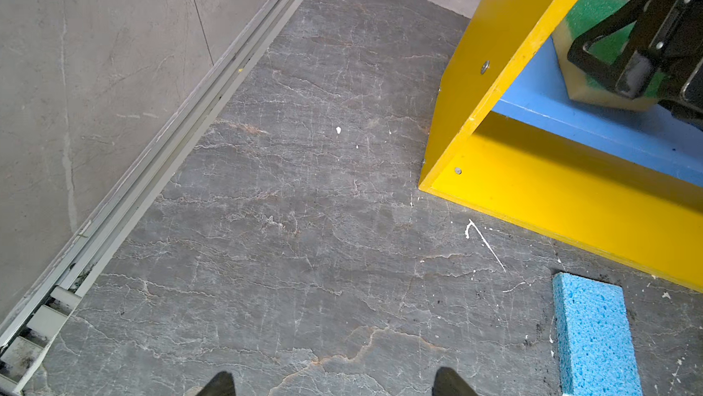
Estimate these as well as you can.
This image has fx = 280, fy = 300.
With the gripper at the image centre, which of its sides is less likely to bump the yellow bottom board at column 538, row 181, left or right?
left
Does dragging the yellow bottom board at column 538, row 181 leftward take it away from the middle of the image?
no
